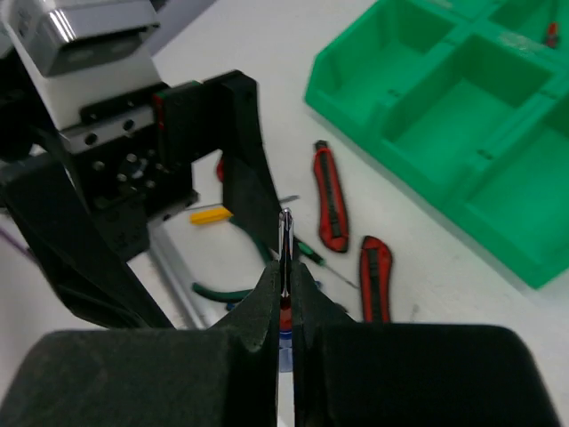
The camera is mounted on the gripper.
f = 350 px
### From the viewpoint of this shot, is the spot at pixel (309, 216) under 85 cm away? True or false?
True

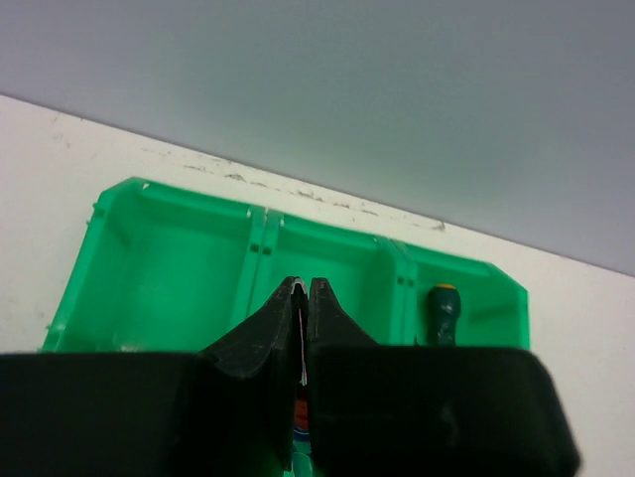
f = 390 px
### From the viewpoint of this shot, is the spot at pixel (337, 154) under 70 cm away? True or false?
True

